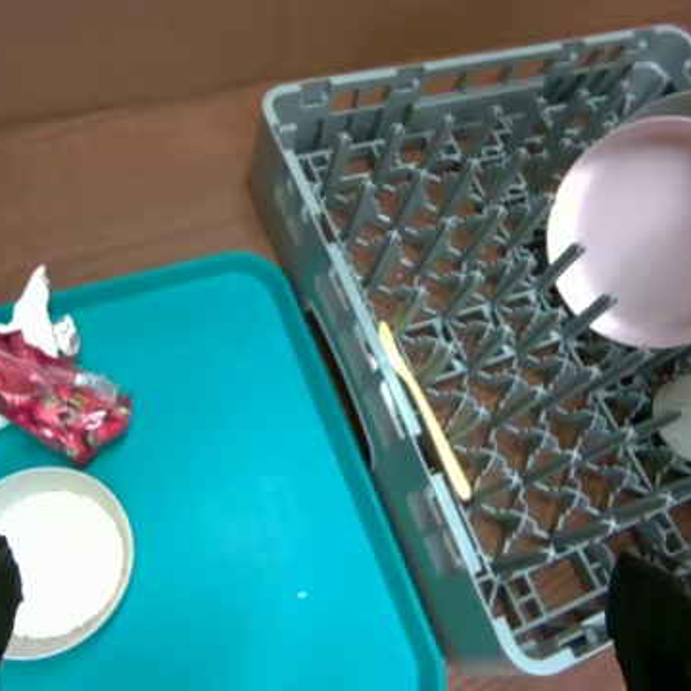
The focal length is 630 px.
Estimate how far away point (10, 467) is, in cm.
46.9
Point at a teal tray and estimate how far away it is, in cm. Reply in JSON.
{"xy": [271, 605], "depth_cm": 45.6}
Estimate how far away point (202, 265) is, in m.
0.56
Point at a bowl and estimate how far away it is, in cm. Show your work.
Pixel: (665, 204)
Endpoints: (662, 118), (662, 346)
Span in the image = 346 − 118 = 228 px
True span ≈ 18.3 cm
Distance = focal length × true span ÷ span in the image = 630 × 18.3 ÷ 228 = 50.6 cm
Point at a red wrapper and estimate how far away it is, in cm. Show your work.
Pixel: (64, 402)
Endpoints: (16, 425), (60, 357)
Span in the image = √((60 − 16)² + (425 − 357)²) = 81 px
True span ≈ 5.9 cm
Distance = focal length × true span ÷ span in the image = 630 × 5.9 ÷ 81 = 45.9 cm
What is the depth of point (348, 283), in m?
0.47
